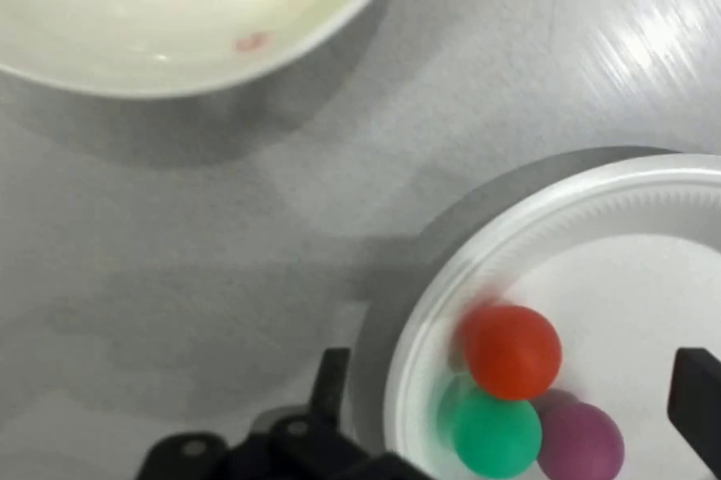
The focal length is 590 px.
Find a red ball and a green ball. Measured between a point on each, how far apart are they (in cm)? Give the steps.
Red ball: pixel (514, 352), depth: about 22.8 cm
Green ball: pixel (496, 435), depth: about 24.7 cm
Offset across the image: about 3.6 cm
Depth offset = 24.7 - 22.8 = 1.9 cm
Total distance = sqrt(offset across the image^2 + depth offset^2) = sqrt(3.6^2 + 1.9^2) = 4.1 cm
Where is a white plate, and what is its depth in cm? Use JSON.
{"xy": [649, 306], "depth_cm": 26.6}
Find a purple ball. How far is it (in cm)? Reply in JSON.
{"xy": [581, 447], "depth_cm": 25.1}
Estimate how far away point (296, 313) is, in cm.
26.1
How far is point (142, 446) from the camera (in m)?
0.282
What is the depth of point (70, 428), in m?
0.276
